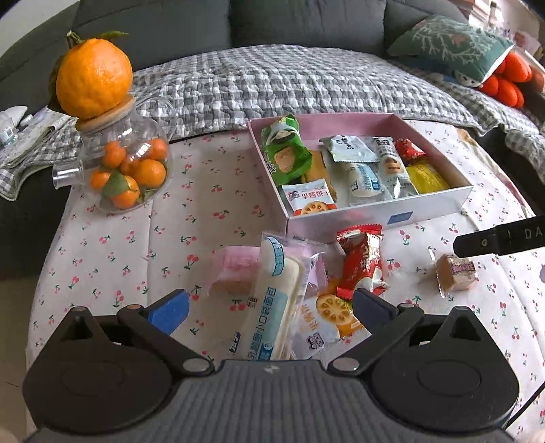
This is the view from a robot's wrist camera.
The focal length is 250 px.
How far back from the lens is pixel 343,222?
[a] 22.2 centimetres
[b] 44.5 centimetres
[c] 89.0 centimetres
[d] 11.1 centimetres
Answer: [a]
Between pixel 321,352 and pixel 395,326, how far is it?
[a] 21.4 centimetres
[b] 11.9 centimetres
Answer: [b]
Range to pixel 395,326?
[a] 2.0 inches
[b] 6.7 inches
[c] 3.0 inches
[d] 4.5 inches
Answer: [c]
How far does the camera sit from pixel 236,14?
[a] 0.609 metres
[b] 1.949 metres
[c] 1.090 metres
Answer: [a]
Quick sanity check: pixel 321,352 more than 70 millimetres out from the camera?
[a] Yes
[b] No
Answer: [a]
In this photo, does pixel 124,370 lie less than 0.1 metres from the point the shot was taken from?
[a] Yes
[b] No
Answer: [a]
